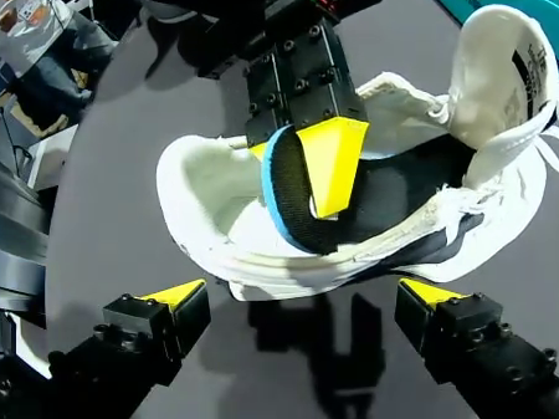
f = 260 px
Q1. Which one is more distant from the lens: pixel <511, 234> or the blue-edged insole at <304, 185>?
A1. pixel <511, 234>

Q2. So how far away from us is pixel <257, 412> in this picture?
A2. about 16.0 cm

Q3. Range to pixel <321, 97>?
A3. about 8.9 cm

Q4. What's the z-distance of pixel <143, 221> from the camera?
A4. about 22.6 cm

Q5. Checking: how far is pixel <179, 279> from my camera right now?
A5. about 20.4 cm

Q6. Depth to pixel <147, 21>, please.
A6. about 37.7 cm

Q7. What distance is pixel <499, 266> from the camera at?
A7. about 16.5 cm

Q8. How far are the blue-edged insole at <304, 185> and pixel <499, 266> from each other?
A8. about 19.9 cm

